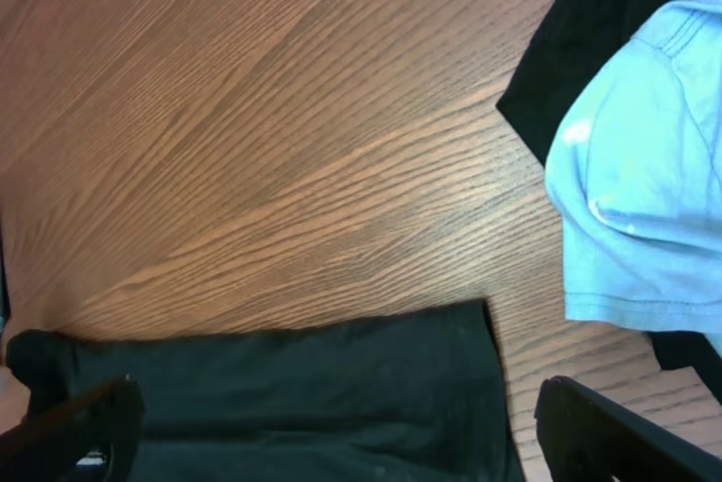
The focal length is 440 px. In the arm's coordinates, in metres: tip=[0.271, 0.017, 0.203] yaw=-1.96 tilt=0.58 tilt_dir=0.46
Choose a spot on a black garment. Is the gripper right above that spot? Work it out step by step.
Black garment: at (356, 400)
Where the gripper would land: (483, 277)
Gap right in the picture ≈ -0.091 m
Gap up in the picture ≈ -0.101 m
Picture right, in the arm's axes = (cos(yaw), sin(yaw)) = (cos(-1.96), sin(-1.96)) = (-0.379, -0.925)
Picture up, in the arm's axes = (-sin(yaw), cos(yaw)) = (0.925, -0.379)
Move = gap right * picture right + gap up * picture up = -0.091 * (-0.379, -0.925) + (-0.101) * (0.925, -0.379) = (-0.059, 0.122) m
New position = tip + move = (0.271, 0.017) + (-0.059, 0.122) = (0.212, 0.139) m
Length of the move = sqrt((-0.059)^2 + 0.122^2) = 0.136 m
Lined up (within 0.02 m)? 0.136 >= 0.02, so no
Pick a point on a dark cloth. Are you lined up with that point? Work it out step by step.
Dark cloth: at (587, 27)
Where the gripper would land: (483, 277)
Gap right in the picture ≈ 0.055 m
Gap up in the picture ≈ 0.149 m
Picture right, in the arm's axes = (cos(yaw), sin(yaw)) = (cos(-1.96), sin(-1.96)) = (-0.379, -0.925)
Picture up, in the arm's axes = (-sin(yaw), cos(yaw)) = (0.925, -0.379)
Move = gap right * picture right + gap up * picture up = 0.055 * (-0.379, -0.925) + 0.149 * (0.925, -0.379) = (0.117, -0.107) m
New position = tip + move = (0.271, 0.017) + (0.117, -0.107) = (0.388, -0.090) m
Length of the move = sqrt(0.117^2 + (-0.107)^2) = 0.159 m
Lined up (within 0.02 m)? 0.159 >= 0.02, so no
